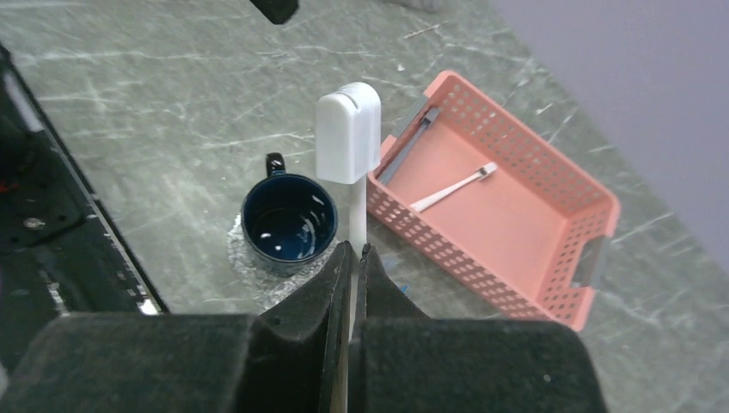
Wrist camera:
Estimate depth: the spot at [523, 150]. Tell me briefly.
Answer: Roughly 51.7 cm.
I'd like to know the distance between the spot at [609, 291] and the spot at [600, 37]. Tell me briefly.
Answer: Close to 39.7 cm.
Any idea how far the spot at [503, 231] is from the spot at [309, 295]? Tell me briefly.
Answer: About 47.1 cm apart.
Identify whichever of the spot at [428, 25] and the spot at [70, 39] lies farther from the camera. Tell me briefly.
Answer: It would be the spot at [428, 25].
